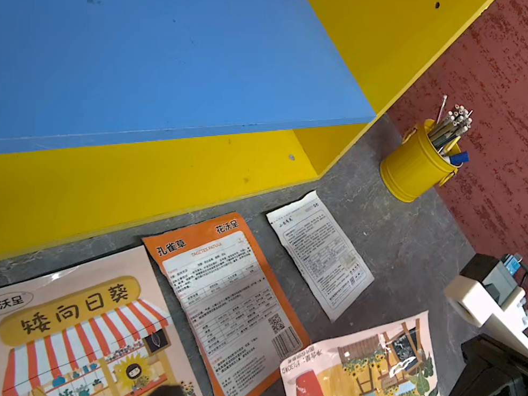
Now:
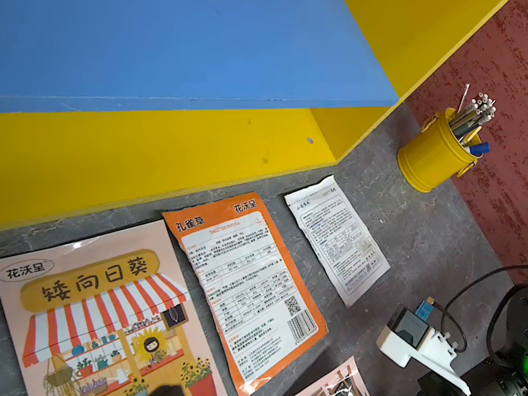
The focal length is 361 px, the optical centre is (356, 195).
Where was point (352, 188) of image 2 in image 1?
[335, 202]
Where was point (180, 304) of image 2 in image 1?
[162, 329]
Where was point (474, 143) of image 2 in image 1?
[453, 153]
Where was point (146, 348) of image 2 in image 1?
[129, 374]
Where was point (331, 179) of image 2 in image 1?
[313, 195]
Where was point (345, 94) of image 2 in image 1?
[321, 114]
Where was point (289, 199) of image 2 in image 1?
[271, 216]
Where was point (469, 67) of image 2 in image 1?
[447, 78]
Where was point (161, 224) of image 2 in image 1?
[141, 250]
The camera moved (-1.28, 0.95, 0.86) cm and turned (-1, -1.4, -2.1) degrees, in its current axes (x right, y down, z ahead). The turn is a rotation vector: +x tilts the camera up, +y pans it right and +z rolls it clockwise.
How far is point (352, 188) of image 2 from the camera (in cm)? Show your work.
In image 1: (335, 202)
Lens distortion: small
Without the rotation = (335, 202) rotated by (1, 1.4, 2.1) degrees = (344, 195)
Shift in x = 344 - 352 = -8 px, too small to triangulate
Estimated depth ≈ 53.4 cm
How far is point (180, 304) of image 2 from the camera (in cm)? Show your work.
In image 1: (162, 329)
Lens distortion: small, but non-square pixels can throw off triangulation
Estimated depth ≈ 31.0 cm
